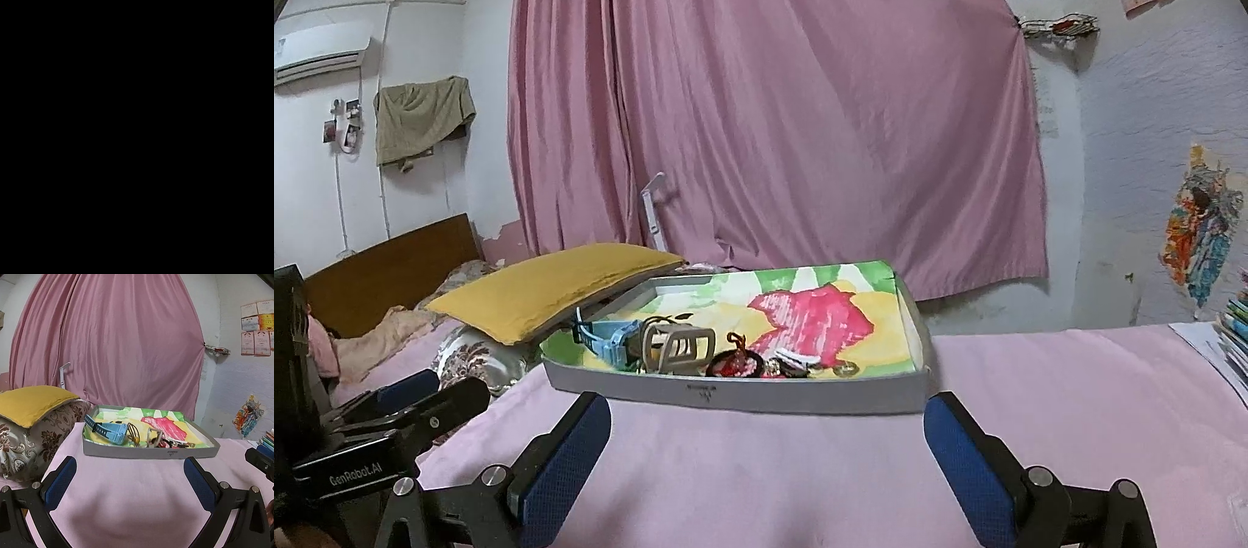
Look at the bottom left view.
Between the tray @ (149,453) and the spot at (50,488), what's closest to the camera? the spot at (50,488)
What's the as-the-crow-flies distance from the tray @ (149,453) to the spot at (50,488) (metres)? 0.209 m
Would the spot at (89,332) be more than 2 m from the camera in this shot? no
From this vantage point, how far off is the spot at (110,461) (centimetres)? 23.2 cm
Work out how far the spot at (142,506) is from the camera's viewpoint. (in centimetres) 14.8 cm
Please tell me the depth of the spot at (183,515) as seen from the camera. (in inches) 5.3 in
